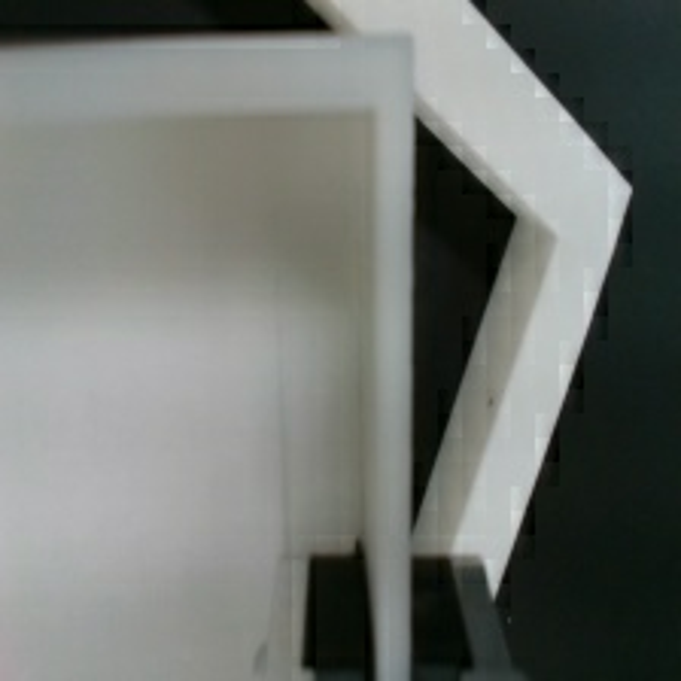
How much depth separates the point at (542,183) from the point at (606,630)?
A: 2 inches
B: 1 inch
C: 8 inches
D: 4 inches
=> A
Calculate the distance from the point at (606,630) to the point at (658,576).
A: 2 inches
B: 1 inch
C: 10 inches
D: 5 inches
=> B
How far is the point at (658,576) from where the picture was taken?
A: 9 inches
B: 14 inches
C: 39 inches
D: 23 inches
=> A
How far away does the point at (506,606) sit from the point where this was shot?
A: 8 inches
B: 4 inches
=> A
